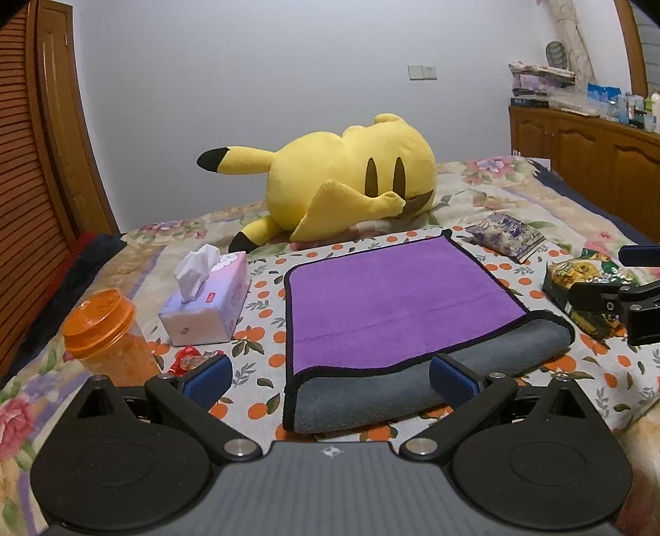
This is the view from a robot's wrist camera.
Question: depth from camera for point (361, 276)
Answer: 45.6 centimetres

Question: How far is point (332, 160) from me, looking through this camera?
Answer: 58.9 centimetres

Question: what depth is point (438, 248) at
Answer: 49.1 centimetres

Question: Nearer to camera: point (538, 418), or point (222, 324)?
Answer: point (538, 418)

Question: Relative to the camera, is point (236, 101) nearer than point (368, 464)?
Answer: nope

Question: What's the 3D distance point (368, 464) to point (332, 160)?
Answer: 60.8 centimetres

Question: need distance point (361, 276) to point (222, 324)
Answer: 21.1 centimetres

